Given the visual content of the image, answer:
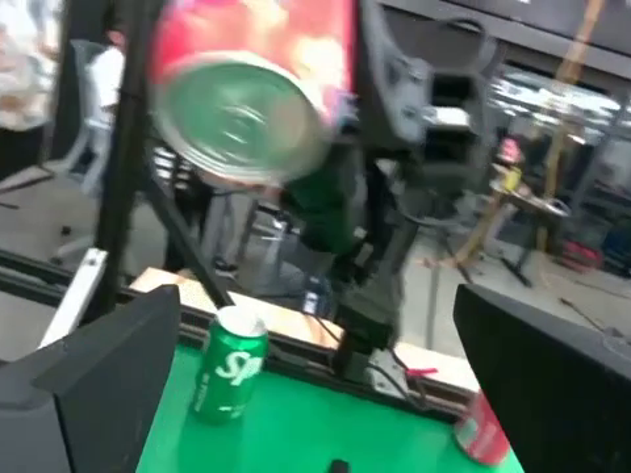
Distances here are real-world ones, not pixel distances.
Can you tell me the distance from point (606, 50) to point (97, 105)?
3.902 metres

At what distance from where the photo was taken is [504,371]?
91 millimetres

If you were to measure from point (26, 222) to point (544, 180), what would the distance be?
4181mm

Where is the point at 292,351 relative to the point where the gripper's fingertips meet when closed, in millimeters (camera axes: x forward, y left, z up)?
(514, 38, -149)

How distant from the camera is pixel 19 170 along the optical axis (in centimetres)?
297.9

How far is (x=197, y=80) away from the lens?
122 millimetres

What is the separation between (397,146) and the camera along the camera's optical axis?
19.8 centimetres

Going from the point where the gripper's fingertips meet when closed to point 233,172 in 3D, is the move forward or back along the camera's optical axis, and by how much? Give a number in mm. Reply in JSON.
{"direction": "forward", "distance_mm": 41}

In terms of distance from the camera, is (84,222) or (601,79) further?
(601,79)

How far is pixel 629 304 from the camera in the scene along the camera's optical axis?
417.3cm

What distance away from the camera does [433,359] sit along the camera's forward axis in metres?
0.741

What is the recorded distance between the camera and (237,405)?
0.459 meters

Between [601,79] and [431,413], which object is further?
[601,79]

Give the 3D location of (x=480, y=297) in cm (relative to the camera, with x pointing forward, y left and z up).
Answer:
(10.0, -3.7, -1.4)

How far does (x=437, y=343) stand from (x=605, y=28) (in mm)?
2990

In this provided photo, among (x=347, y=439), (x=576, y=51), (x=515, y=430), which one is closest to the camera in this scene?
(x=515, y=430)

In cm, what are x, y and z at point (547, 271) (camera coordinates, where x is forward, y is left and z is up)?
(441.2, -230.1, -34.7)

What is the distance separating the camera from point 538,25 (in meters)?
3.631

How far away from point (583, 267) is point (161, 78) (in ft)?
17.397

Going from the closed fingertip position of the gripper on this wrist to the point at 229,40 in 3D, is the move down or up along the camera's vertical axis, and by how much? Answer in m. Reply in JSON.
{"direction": "up", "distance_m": 0.073}

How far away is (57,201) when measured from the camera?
9.318 feet

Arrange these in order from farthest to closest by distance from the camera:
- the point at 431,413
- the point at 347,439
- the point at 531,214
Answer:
1. the point at 531,214
2. the point at 431,413
3. the point at 347,439

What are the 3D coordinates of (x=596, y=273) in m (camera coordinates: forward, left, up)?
(4.641, -2.916, -0.391)

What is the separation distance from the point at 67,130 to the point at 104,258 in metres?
3.189

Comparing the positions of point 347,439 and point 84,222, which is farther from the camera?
point 84,222

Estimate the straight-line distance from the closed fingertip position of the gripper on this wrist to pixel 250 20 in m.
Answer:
0.083

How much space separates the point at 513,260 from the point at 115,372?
4783 millimetres
